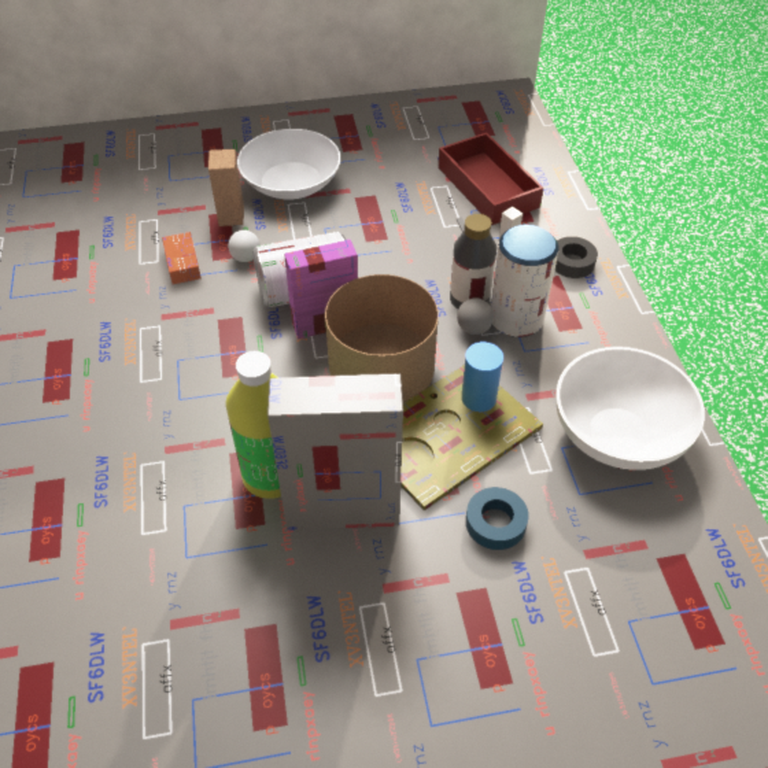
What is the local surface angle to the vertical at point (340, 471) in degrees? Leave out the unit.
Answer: 0
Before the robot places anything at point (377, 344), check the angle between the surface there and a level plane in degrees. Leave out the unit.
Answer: 0
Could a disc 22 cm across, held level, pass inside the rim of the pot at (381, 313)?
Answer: Nope.
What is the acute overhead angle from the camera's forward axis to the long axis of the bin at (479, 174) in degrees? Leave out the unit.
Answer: 28
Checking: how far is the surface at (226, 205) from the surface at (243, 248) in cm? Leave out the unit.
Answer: 9
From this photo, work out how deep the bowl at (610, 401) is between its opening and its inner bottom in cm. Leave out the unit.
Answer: 5
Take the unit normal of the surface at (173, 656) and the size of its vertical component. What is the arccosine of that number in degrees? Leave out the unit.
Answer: 0
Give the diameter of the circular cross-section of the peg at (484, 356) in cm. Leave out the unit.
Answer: 4
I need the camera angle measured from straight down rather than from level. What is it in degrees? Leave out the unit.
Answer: 40
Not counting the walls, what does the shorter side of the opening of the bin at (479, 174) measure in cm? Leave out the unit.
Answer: 7
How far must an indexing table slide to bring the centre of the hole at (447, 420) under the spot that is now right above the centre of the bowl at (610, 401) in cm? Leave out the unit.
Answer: 19
